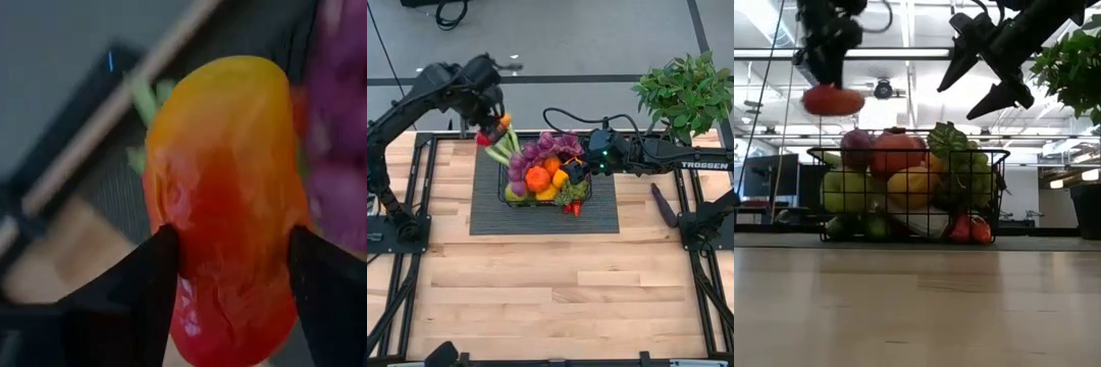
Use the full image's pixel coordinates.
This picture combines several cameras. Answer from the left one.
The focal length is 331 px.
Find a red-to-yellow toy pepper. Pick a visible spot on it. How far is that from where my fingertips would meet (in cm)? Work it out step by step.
Where the fingertips would meet: pixel (236, 244), depth ≈ 11.0 cm
Red-to-yellow toy pepper: pixel (224, 194), depth ≈ 10.0 cm
Ahead = object depth − fingertip depth = 10.0 − 11.0 = -1.0 cm
Right of the fingertips ≈ -0.5 cm
Down from the fingertips ≈ -1.7 cm
Straight-line distance = √(ahead² + right² + down²) = √((-1.0)² + (-0.5)² + (-1.7)²) = 2.0 cm
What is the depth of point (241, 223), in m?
0.101
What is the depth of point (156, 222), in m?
0.110
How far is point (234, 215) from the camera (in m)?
0.101
